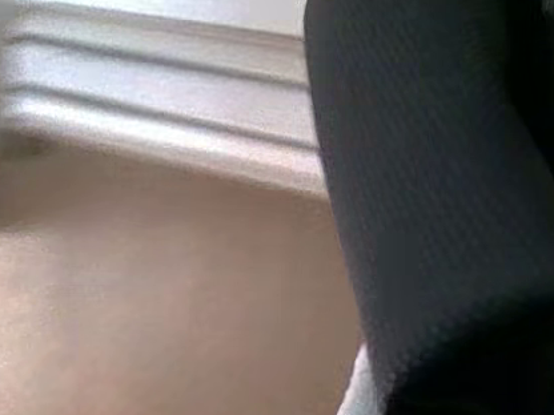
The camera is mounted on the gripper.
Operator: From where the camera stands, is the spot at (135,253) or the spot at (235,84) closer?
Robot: spot at (235,84)
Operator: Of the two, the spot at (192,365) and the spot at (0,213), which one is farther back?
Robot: spot at (0,213)
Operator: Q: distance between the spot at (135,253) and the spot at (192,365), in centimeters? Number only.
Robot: 11.8
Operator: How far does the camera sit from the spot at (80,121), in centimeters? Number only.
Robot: 76.3
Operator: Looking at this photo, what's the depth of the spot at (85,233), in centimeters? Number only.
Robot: 86.4
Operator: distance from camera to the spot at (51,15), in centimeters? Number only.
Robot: 77.2
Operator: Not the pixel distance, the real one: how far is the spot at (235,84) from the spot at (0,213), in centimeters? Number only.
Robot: 37.6
